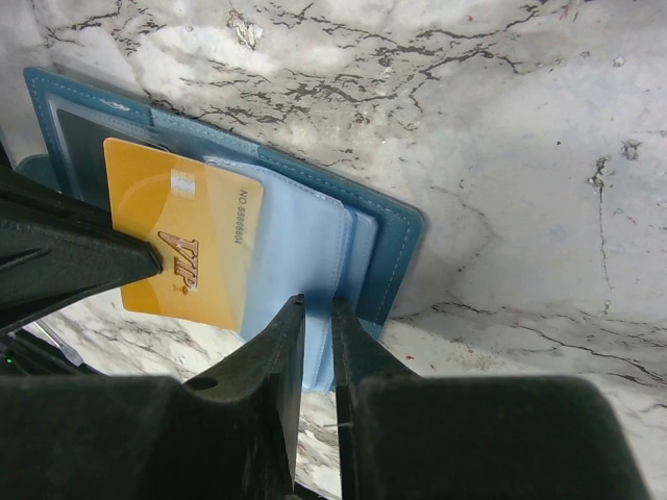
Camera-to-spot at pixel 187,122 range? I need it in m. 0.140m
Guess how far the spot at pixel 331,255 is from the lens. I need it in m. 0.134m
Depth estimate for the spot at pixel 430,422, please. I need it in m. 0.031m
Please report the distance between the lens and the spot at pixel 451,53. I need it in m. 0.093m
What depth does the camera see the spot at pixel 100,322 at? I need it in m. 0.294m
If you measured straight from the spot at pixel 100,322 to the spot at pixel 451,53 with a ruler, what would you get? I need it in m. 0.298m
